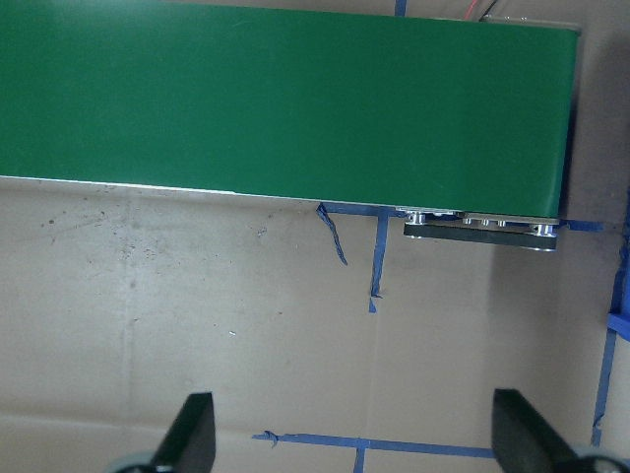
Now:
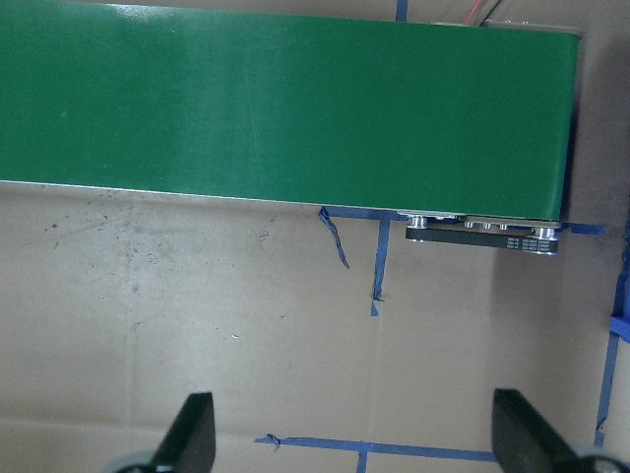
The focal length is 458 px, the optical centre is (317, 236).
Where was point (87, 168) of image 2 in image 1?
[83, 163]
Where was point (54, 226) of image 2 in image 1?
[51, 221]
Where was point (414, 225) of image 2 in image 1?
[413, 221]
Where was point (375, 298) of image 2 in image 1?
[373, 294]
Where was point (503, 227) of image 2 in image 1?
[501, 223]
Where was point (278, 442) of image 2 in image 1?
[275, 439]
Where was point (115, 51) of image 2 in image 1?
[112, 46]
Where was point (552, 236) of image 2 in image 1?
[550, 233]
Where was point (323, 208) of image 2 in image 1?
[321, 204]
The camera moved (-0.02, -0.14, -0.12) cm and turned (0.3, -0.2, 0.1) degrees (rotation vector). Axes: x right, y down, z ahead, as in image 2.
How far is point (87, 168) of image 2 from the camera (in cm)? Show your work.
In image 1: (83, 163)
Lens distortion: small
With the camera's turn undone = (83, 163) rotated by (-0.3, 0.2, -0.1) degrees = (85, 166)
Disparity in x = 85 - 87 = -2 px, too small to triangulate
Depth by eye ~ 38.2 cm
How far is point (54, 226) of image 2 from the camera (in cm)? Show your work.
In image 1: (51, 221)
Lens distortion: small
With the camera's turn undone = (51, 221) rotated by (-0.3, 0.2, -0.1) degrees = (53, 224)
Disparity in y = 224 - 226 = -2 px, too small to triangulate
Depth by eye ~ 46.2 cm
